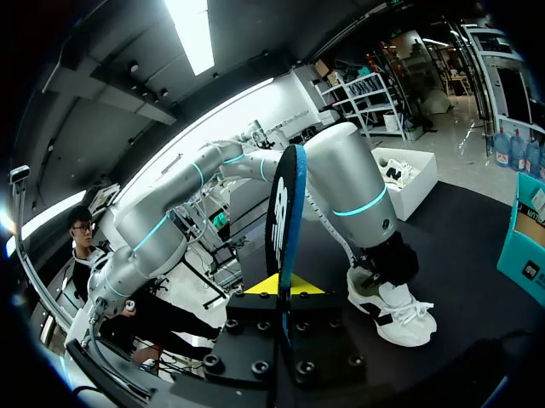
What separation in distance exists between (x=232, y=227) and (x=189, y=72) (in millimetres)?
3543

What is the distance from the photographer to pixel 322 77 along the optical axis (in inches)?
154.57

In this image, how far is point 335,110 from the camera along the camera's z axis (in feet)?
11.024

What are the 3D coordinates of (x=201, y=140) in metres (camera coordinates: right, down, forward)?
(-2.126, -1.741, 3.945)

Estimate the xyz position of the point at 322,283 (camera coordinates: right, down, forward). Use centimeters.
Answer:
(12.6, 25.4, 56.6)

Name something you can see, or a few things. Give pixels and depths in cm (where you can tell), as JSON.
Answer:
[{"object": "insole", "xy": [283, 212]}, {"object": "shoe", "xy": [395, 320], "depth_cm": 28.0}]

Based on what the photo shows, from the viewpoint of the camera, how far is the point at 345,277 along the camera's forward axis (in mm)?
535

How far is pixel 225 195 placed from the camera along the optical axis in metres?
4.200

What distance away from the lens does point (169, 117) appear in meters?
3.189

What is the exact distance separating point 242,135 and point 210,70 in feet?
10.657

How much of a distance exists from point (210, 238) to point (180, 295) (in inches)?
61.96

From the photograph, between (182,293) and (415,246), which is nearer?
(415,246)

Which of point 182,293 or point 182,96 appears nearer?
point 182,293

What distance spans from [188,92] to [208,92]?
1.739ft

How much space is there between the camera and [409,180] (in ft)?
2.145

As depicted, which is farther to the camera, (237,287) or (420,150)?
(420,150)

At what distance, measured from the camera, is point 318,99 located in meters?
4.257

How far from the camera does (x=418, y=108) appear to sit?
243.7 centimetres
